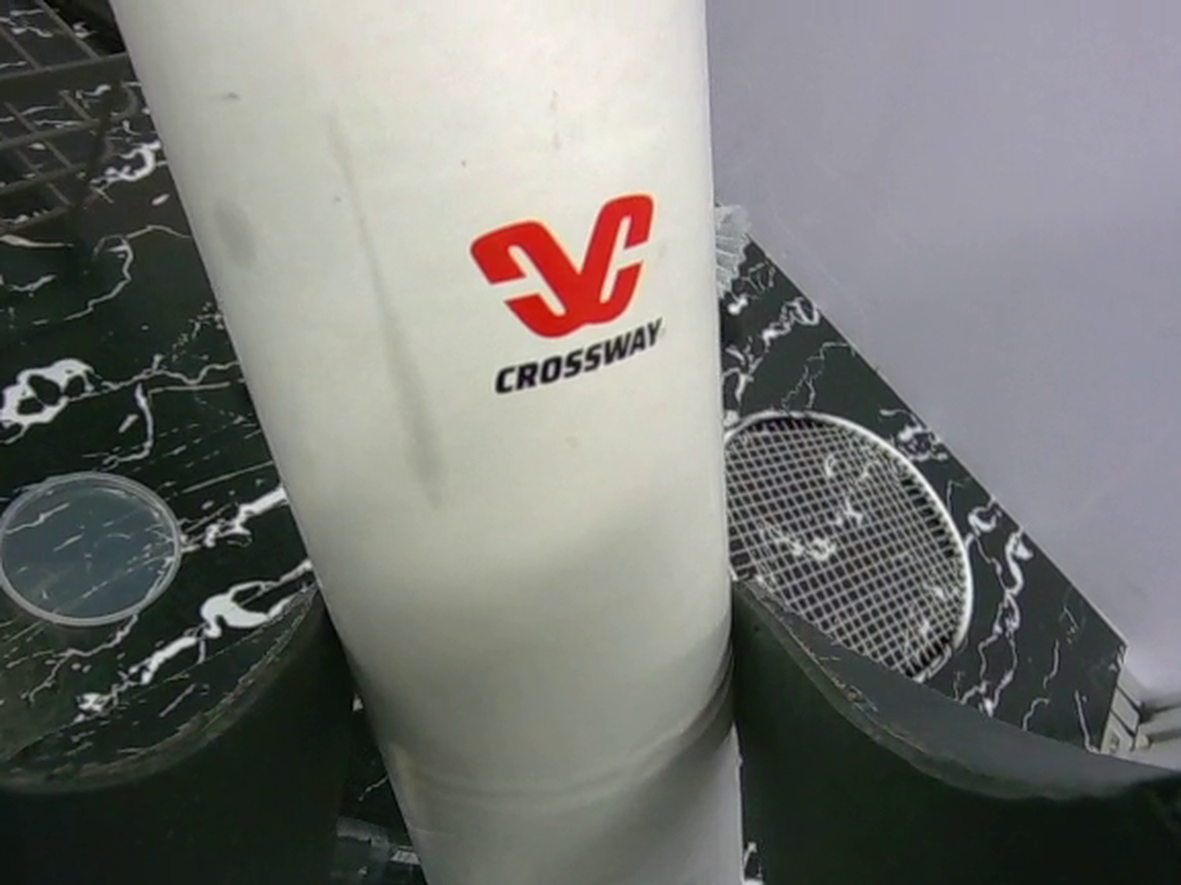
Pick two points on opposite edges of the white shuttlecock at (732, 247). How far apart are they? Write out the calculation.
Real size ≈ 5.2 cm
Edge pixels: (732, 207), (732, 281)
Size in the image = 281 − 207 = 74 px
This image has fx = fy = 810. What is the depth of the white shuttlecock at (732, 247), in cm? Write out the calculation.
Distance = focal length × real size ÷ size in the image = 810 × 5.2 ÷ 74 = 56.9 cm
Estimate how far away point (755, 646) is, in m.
0.121
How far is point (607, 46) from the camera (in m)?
0.075
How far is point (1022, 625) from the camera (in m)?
0.592
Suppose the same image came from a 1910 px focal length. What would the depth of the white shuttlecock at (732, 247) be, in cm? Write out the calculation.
Distance = focal length × real size ÷ size in the image = 1910 × 5.2 ÷ 74 = 134.2 cm
